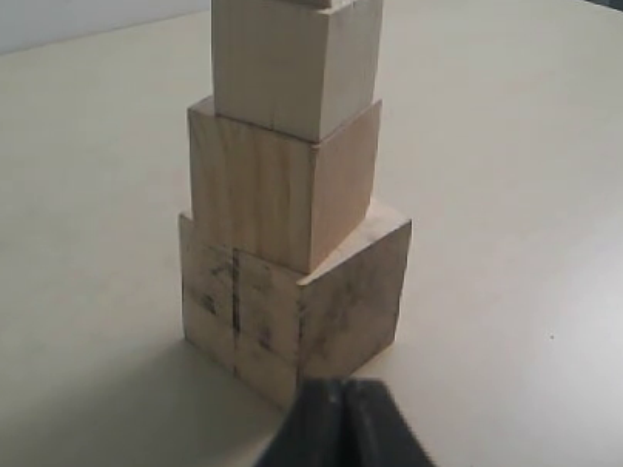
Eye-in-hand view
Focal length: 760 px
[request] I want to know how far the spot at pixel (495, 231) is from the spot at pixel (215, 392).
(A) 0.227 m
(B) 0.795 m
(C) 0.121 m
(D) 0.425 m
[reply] A
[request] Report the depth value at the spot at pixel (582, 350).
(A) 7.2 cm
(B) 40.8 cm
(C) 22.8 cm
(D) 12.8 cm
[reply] B
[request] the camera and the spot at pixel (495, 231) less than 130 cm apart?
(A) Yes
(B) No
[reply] A
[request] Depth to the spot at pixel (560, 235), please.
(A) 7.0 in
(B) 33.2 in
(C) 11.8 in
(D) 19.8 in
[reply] D
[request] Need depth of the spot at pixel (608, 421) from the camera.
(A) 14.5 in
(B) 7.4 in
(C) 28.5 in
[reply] A
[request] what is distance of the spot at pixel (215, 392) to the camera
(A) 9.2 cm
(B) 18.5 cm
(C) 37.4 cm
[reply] C
